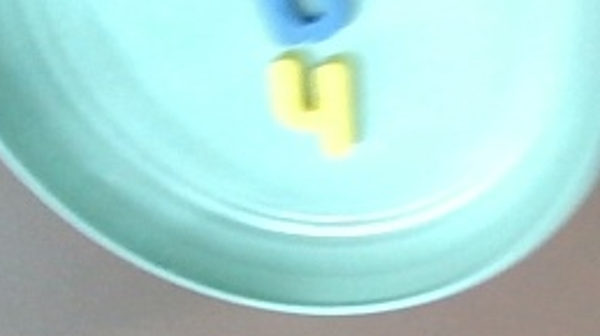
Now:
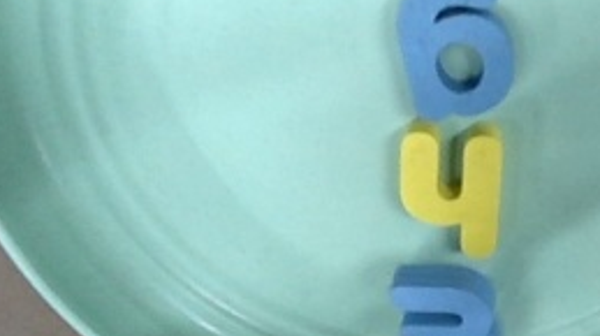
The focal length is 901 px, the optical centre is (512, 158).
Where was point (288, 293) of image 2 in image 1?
[207, 177]
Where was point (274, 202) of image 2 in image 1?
[190, 107]
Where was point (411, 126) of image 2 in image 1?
[279, 53]
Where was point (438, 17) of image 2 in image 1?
out of view
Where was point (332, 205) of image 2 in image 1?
[233, 110]
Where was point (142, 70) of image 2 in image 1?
[83, 6]
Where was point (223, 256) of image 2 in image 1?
[156, 147]
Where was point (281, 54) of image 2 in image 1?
out of view
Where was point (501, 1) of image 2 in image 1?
out of view
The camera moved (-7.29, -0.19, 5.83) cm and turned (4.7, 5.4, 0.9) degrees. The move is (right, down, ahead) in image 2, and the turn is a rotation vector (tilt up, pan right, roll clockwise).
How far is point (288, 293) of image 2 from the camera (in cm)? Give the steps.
Same point in image 1: (207, 177)
Lens distortion: small
With the camera's turn undone = (207, 177) rotated by (-4.7, -5.4, -0.9) degrees = (108, 259)
Shift in x = 108 - 288 = -180 px
Pixels from centre = 108 - 512 = -404 px
Depth = (focal length * move right - pixels from centre * move ahead) / shift = (901 * (-7.29) - (-404) * 5.83) / (-180) = (-6568.29 - (-2355.32)) / (-180) = -4212.97 / (-180) = 23.4 cm
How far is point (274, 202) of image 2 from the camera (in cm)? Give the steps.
Same point in image 1: (190, 107)
Lens distortion: small
With the camera's turn undone = (190, 107) rotated by (-4.7, -5.4, -0.9) degrees = (91, 186)
Shift in x = 91 - 274 = -183 px
Pixels from centre = 91 - 512 = -421 px
Depth = (focal length * move right - pixels from centre * move ahead) / shift = (901 * (-7.29) - (-421) * 5.83) / (-183) = (-6568.29 - (-2454.43)) / (-183) = -4113.86 / (-183) = 22.5 cm
